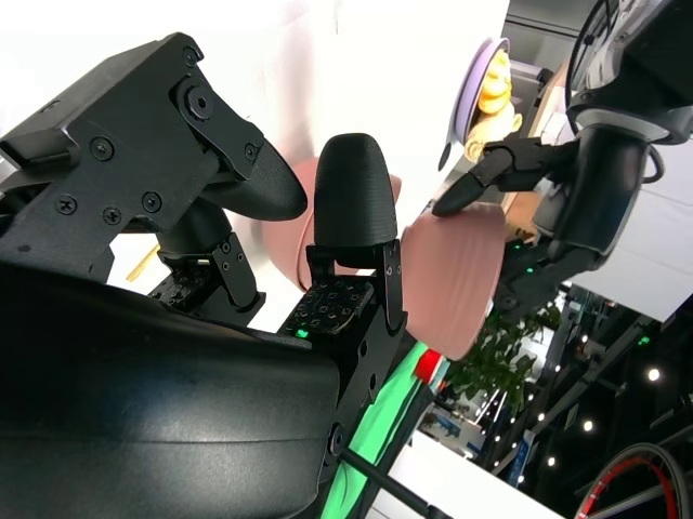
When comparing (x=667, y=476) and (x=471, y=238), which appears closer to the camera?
(x=471, y=238)

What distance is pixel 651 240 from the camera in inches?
81.23

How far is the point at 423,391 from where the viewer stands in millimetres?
1363

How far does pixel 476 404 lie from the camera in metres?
5.042

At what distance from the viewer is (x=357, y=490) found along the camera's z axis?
0.940m

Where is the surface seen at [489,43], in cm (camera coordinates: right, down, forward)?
(23.9, -37.2, 72.0)

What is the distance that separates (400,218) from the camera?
28.70 inches

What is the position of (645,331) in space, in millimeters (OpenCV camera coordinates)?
(3384, 794, 4815)

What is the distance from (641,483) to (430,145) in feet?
16.687

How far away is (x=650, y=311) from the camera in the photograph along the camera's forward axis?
2.313m

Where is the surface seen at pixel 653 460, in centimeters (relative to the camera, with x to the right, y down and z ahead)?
(287.8, 187.9, 399.0)

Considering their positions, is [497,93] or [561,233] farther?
[497,93]

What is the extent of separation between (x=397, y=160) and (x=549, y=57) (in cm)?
170.0

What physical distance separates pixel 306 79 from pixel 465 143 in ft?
1.543

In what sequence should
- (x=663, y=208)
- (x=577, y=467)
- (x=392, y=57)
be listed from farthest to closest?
(x=577, y=467)
(x=663, y=208)
(x=392, y=57)

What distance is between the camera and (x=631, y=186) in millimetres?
254

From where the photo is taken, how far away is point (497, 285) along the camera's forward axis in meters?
0.284

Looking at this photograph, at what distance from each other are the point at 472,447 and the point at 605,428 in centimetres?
156.8

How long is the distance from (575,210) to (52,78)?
0.919 ft

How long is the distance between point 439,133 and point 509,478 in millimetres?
5847

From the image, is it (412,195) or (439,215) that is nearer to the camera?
(439,215)

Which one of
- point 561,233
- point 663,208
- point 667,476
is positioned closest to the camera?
point 561,233

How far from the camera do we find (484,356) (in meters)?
3.949
